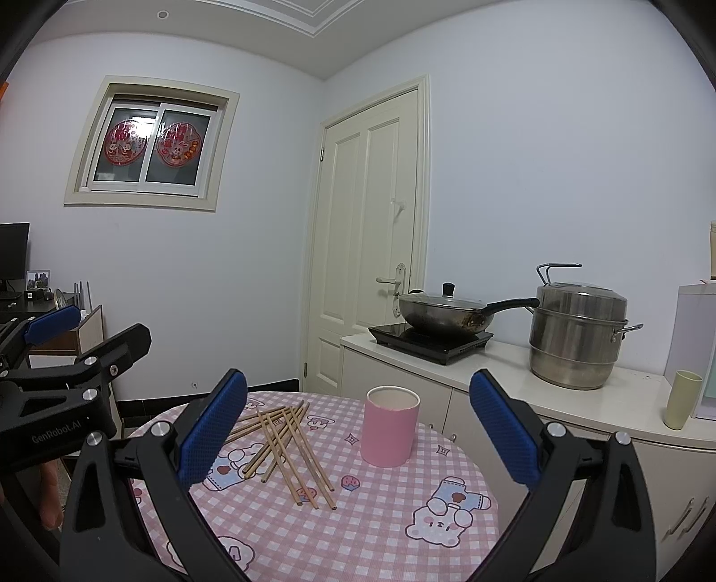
### Order point (340, 385) and the lidded wok at pixel (443, 311) by distance to the camera: which is closest?
The lidded wok at pixel (443, 311).

### Say the depth of point (183, 156). Give it in centimetres.
133.8 cm.

### Say how far the lidded wok at pixel (443, 311) is from the white counter at pixel (501, 367). Give it in centimetres.
22.2 cm.

### I'd like the distance from the camera to the white counter at pixel (501, 367). Give it in centimetres.
63.5 cm.

### I'd like to know which is nearer the camera: point (575, 433) or the pink-and-white checked cloth at pixel (381, 515).
The pink-and-white checked cloth at pixel (381, 515).

### camera to point (456, 480) distance pls
Give it in centimetres.
31.5 cm.

